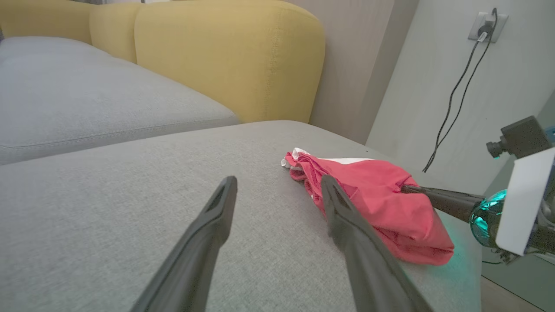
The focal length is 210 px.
> Not the pixel distance, the real one: how far is the point at 187,242 from the yellow backrest at 233,56 (m)? No need to be exact. Answer in a sentence.
The distance from the point at 187,242 to the yellow backrest at 233,56 is 0.75 meters.
> How much distance separates the camera from the yellow backrest at 233,56 (m)? No need to be exact. Answer in a sentence.
The yellow backrest at 233,56 is at a depth of 0.70 meters.
> Tell me the distance between the camera and the point at 244,245. (in m) No need to be exact. Answer in a sentence.
The camera is separated from the point at 244,245 by 0.18 meters.
> How far off is the point at 306,192 from whoever took this picture (m)? No need to be exact. Answer in a sentence.
The camera sees the point at 306,192 at a depth of 0.27 meters.
> Measure how far the point at 306,192 and the point at 201,11 are from each other. (in m) No need to be exact. Answer in a sentence.
The Euclidean distance from the point at 306,192 to the point at 201,11 measures 0.87 meters.
> How far is the point at 463,238 from where the picture was taken (m)? No need to be exact. Answer in a sentence.
The z-distance from the camera to the point at 463,238 is 0.25 meters.
> What's the camera depth reading for the point at 187,242 (m)? No need to be exact. Answer in a sentence.
From the lens, the point at 187,242 is about 0.07 meters away.
